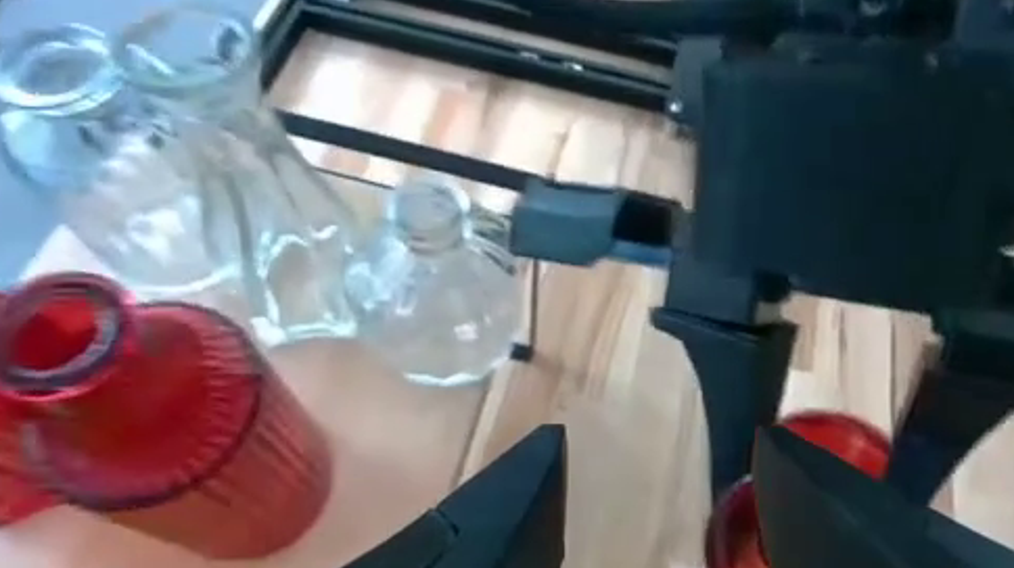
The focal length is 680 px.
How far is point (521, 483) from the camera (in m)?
0.082
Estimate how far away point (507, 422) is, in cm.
42.7
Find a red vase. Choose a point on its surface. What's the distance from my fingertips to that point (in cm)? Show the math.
Where the fingertips would meet: pixel (671, 456), depth: about 11.0 cm
Red vase: pixel (174, 443), depth: about 16.4 cm
Forward = object depth - fingertip depth = 16.4 - 11.0 = 5.4 cm
Right of the fingertips: about -11.6 cm
Down from the fingertips: about 0.7 cm
Distance = sqrt(forward^2 + right^2 + down^2) = sqrt(5.4^2 + (-11.6)^2 + 0.7^2) = 12.8 cm
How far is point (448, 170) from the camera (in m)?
0.509
